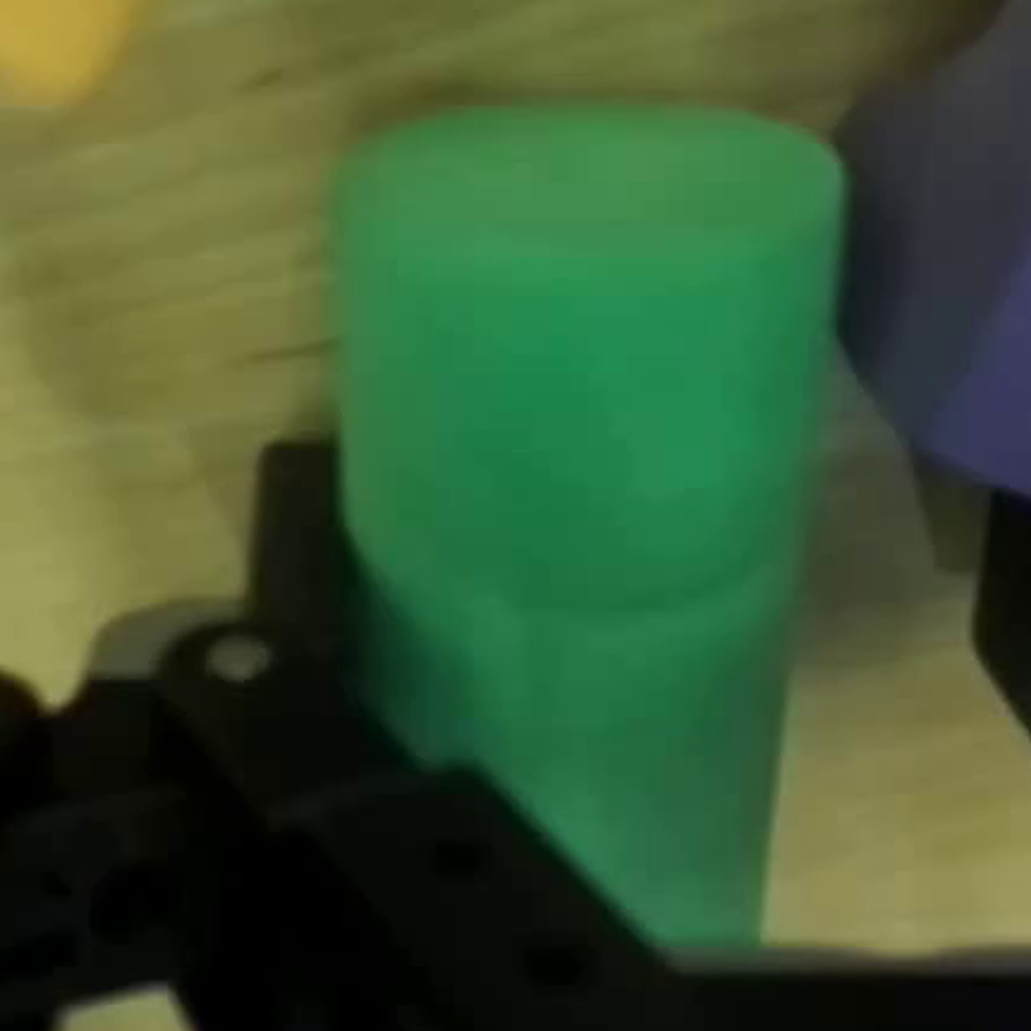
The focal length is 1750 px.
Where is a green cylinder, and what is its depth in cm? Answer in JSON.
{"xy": [587, 242], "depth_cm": 11.6}
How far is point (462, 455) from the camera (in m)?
0.123
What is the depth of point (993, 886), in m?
0.190
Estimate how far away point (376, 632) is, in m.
0.133
